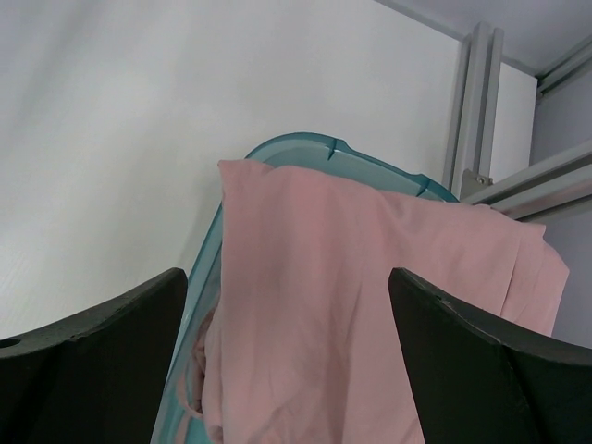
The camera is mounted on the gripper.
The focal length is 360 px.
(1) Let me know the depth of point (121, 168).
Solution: 14.6 inches from the camera.
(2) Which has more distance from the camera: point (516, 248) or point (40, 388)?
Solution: Point (516, 248) is the farther one.
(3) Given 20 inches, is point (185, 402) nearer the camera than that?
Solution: Yes.
